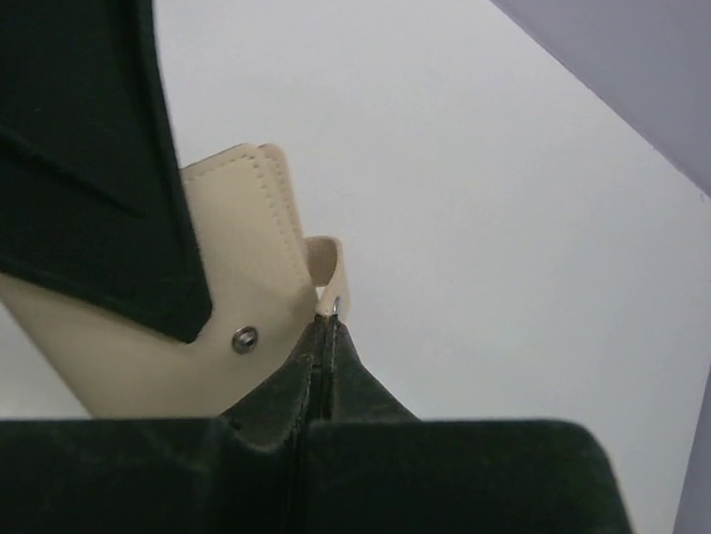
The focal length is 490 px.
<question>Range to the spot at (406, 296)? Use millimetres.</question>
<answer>468 millimetres</answer>
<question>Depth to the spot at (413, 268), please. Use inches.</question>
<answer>18.8 inches</answer>
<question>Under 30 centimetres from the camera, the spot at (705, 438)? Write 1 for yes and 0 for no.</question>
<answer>0</answer>
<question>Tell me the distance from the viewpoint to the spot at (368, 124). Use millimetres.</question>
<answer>497 millimetres</answer>
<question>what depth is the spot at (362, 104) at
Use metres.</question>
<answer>0.500 metres</answer>
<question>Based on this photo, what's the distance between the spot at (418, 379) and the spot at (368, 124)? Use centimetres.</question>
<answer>25.7 centimetres</answer>
